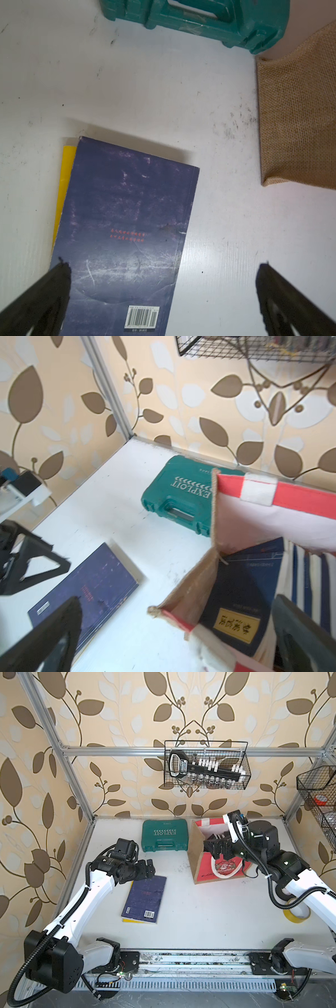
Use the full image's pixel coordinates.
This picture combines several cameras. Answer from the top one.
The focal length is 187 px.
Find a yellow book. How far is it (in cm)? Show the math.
Pixel: (67, 180)
Edge pixels: (51, 249), (70, 146)
Apparent size = √((70 − 51)² + (249 − 146)²) = 105 px
True size ≈ 11.5 cm
Distance = focal length × true size ÷ apparent size = 187 × 11.5 ÷ 105 = 20.5 cm
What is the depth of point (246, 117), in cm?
29.3
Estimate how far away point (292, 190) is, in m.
0.328
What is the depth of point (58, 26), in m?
0.213
